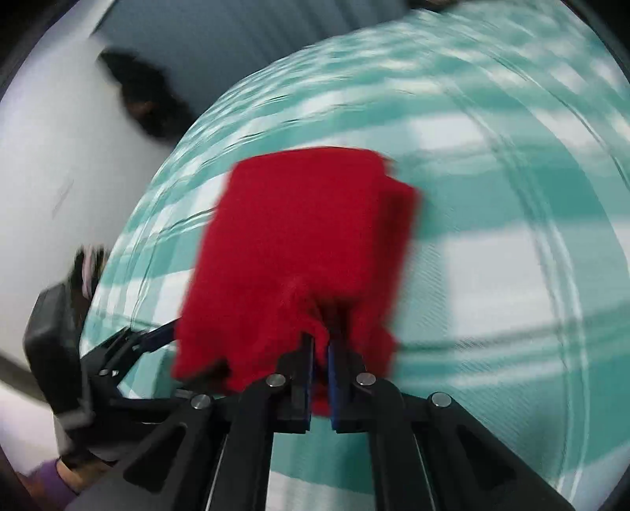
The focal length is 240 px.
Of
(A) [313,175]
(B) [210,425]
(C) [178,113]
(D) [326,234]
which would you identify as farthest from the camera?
(C) [178,113]

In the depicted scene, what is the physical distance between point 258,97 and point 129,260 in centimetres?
54.1

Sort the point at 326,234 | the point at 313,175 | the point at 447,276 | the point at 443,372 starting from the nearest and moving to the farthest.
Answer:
the point at 443,372 → the point at 447,276 → the point at 326,234 → the point at 313,175

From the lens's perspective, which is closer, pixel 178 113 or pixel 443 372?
pixel 443 372

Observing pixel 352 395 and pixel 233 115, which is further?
pixel 233 115

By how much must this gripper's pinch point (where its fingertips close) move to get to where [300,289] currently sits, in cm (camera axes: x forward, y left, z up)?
(1.1, 1.2, 2.5)

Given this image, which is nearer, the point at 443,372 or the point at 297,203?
the point at 443,372

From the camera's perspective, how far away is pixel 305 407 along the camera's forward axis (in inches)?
2.82

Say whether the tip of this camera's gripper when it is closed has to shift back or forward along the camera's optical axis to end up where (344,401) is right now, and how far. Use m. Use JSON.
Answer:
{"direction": "back", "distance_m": 0.056}

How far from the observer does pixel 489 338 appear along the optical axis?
10.7 cm

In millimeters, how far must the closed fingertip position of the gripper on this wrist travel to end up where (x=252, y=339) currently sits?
48

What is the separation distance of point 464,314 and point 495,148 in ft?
0.529

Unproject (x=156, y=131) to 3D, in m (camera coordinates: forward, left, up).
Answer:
(1.617, 1.528, 1.307)

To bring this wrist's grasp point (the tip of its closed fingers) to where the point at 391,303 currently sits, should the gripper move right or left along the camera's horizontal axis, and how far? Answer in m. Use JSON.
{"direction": "right", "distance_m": 0.045}

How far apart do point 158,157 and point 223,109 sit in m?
1.746

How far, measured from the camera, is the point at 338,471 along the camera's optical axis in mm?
104

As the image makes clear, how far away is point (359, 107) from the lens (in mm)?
282

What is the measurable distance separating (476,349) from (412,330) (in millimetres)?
41

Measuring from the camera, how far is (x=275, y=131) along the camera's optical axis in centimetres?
34.5

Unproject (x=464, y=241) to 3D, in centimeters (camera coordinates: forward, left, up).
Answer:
(14.0, -9.8, 1.9)

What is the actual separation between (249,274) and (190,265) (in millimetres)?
145

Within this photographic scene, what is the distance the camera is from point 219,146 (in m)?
0.438

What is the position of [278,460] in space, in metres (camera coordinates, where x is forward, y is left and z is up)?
(0.118, 0.025, -0.124)

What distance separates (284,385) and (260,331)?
0.241 feet

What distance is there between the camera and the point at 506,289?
113mm

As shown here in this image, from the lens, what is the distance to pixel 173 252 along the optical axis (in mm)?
307

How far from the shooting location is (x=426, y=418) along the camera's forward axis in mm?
63
